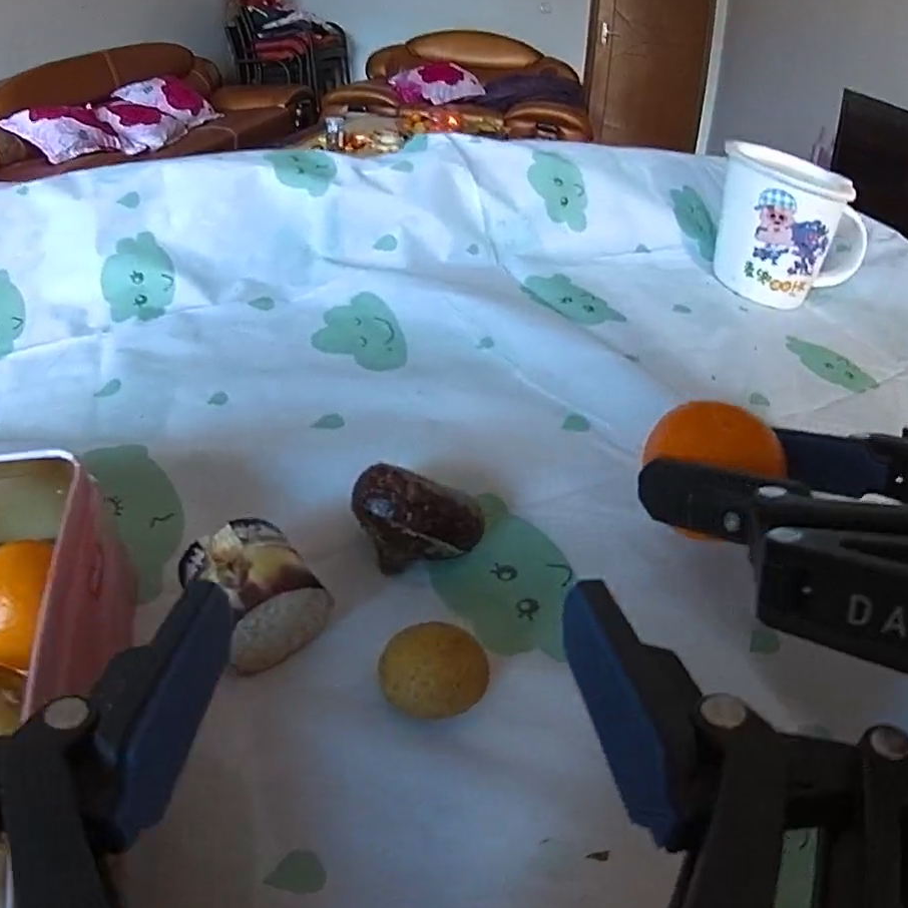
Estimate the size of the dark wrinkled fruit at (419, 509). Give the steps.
True span ≈ 3.3 cm
Edges: (361, 525), (470, 496)
Apparent span = √((470 - 361)² + (525 - 496)²) = 113 px
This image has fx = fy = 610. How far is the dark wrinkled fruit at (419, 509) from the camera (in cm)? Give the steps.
Depth = focal length × true span / apparent span = 610 × 3.3 / 113 = 17.8 cm
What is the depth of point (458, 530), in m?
0.174
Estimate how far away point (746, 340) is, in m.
0.315
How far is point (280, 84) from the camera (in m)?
3.425
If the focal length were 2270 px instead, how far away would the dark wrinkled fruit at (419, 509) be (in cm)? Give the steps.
Depth = focal length × true span / apparent span = 2270 × 3.3 / 113 = 66.3 cm
